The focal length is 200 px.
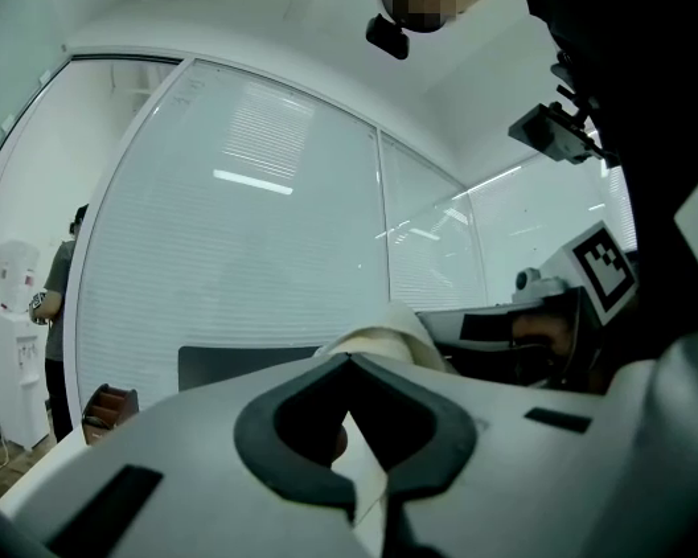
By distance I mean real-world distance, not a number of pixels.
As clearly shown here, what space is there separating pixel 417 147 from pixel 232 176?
1.40 metres

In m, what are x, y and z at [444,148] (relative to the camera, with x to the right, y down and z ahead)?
(0.966, -1.275, 1.615)

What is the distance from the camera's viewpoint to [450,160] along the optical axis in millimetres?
1620

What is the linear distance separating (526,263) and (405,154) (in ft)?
4.41

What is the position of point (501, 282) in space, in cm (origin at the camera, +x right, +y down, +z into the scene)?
(132.3, 5.8, 149.4)

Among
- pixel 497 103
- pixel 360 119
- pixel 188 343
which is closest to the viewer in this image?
pixel 188 343

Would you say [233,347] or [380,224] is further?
[380,224]

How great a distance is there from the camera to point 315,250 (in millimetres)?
807

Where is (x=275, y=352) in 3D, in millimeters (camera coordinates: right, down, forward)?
(-246, 252, 642)

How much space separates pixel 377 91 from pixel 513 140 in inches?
52.41

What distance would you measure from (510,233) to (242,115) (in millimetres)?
2118

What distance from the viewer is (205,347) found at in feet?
1.84

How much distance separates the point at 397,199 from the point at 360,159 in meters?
0.33

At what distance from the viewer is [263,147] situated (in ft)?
2.38

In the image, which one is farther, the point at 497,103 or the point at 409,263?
the point at 497,103

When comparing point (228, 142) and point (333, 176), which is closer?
point (228, 142)

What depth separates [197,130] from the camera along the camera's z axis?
0.57 metres

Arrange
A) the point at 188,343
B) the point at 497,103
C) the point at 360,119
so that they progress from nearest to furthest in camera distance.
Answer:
the point at 188,343, the point at 360,119, the point at 497,103

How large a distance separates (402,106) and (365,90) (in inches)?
17.09

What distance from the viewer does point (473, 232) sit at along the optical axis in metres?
1.67

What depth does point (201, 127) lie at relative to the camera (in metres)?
0.58

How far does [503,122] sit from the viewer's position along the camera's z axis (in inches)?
50.21

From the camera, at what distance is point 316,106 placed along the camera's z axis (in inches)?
35.79
